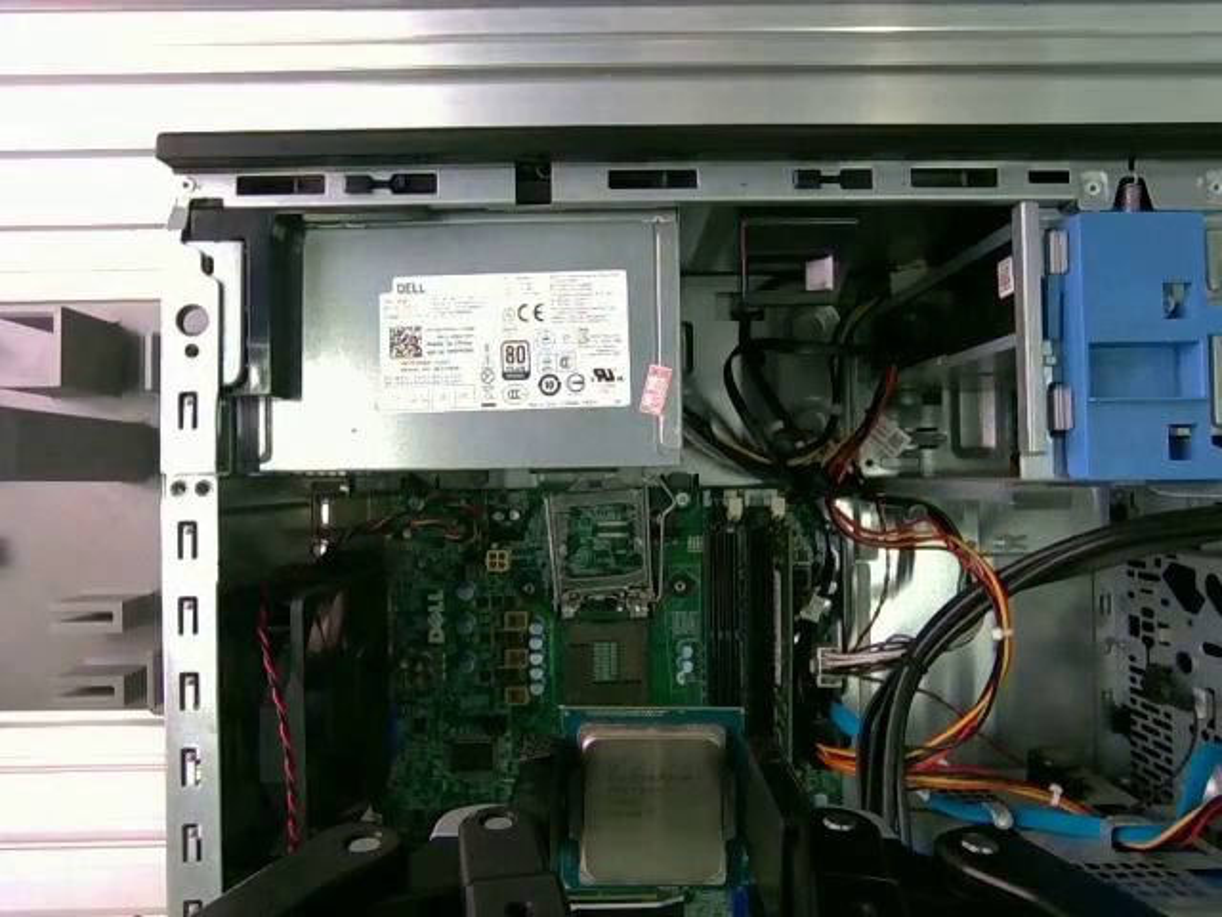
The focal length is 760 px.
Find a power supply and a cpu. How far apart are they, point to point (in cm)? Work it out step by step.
Power supply: at (480, 344), depth ≈ 23.5 cm
Cpu: at (652, 805), depth ≈ 15.0 cm
Difference in the image plane ≈ 11.6 cm
Depth difference = 23.5 - 15.0 = 8.5 cm
Straight-line distance = √(difference in the image plane² + depth difference²) = √(11.6² + 8.5²) = 14.4 cm
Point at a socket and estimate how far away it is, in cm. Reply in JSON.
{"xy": [608, 661], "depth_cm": 37.4}
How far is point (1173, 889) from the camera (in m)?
0.282
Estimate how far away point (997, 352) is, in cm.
25.9
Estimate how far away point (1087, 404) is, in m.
0.224
